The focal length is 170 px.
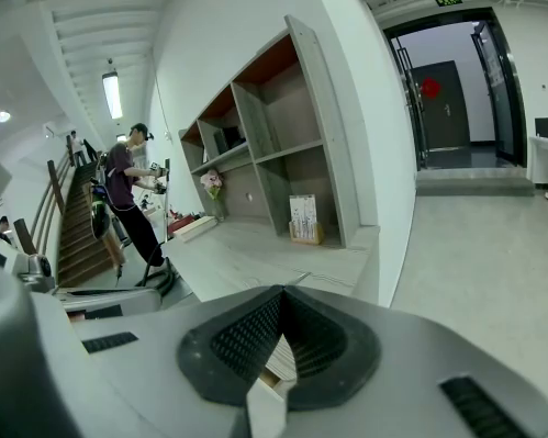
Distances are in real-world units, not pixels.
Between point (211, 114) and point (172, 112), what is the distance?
1.102 meters

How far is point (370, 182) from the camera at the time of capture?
41.1 centimetres

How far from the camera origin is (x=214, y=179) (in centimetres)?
89.1

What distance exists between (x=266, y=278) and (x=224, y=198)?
745 millimetres

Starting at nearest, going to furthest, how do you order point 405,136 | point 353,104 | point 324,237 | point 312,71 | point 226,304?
point 226,304, point 312,71, point 353,104, point 324,237, point 405,136

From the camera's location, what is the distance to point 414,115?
186.6 cm

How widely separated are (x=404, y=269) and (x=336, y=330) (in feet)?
4.561

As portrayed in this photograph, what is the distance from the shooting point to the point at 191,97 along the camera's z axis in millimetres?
908

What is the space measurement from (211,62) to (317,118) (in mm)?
797

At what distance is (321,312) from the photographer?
76mm

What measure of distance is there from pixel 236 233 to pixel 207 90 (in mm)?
813

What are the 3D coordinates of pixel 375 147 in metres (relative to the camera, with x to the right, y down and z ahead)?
(0.290, -0.203, 0.402)

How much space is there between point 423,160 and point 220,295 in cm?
339.4

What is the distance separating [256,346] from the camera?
0.082 meters

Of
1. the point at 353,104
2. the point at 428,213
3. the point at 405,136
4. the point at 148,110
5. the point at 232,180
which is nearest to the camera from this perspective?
the point at 353,104

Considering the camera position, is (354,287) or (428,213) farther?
(428,213)

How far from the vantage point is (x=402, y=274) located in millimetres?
989

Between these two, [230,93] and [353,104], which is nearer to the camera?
[353,104]

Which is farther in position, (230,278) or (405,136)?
(405,136)

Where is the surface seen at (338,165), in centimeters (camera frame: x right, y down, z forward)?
(15.2, -12.6, 35.9)

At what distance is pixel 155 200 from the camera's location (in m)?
4.558

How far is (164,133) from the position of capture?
173.7cm

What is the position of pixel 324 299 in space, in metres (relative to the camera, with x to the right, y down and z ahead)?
(0.029, 0.047, 0.090)
